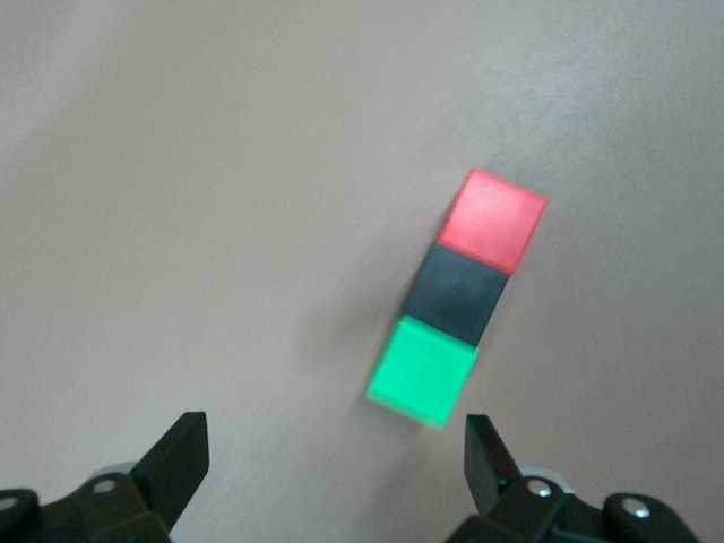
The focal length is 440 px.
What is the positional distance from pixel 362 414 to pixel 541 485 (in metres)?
0.132

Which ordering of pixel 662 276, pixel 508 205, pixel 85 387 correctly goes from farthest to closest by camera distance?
1. pixel 85 387
2. pixel 662 276
3. pixel 508 205

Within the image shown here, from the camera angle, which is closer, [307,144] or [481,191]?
[481,191]

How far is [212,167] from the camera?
0.809 feet

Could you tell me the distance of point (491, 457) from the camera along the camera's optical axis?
0.395ft

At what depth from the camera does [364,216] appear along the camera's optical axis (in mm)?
236

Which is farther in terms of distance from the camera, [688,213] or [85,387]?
[85,387]

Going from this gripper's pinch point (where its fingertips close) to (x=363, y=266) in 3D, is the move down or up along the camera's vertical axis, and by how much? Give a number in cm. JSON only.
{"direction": "up", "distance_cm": 6.8}

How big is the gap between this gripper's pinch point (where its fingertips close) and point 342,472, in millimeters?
73

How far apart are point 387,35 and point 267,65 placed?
0.226 ft

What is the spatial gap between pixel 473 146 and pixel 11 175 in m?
0.269

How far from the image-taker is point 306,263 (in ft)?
0.780

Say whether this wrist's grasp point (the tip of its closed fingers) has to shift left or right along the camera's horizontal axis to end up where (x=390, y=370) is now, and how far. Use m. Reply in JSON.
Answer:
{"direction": "right", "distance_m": 0.021}

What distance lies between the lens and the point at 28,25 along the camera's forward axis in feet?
0.863

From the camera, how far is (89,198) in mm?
252

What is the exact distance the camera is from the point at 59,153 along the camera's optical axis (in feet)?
0.843

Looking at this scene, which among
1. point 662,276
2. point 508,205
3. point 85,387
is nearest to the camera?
point 508,205

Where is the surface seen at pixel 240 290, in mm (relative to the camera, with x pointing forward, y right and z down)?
(239, -68, 8)

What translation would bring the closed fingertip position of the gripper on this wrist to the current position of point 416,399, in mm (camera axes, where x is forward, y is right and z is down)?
(27, 33, -8)

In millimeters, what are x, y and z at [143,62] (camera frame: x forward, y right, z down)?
(254, -130, -125)

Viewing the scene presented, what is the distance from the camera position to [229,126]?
24.7 centimetres

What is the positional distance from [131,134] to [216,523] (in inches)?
8.77

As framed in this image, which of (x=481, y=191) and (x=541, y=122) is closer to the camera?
(x=481, y=191)

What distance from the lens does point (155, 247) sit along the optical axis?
0.245m

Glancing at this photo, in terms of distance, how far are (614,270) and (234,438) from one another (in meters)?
0.216

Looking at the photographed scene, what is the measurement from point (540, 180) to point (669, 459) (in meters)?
0.153

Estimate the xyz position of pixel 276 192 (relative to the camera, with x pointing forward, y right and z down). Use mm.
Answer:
(242, -49, -46)
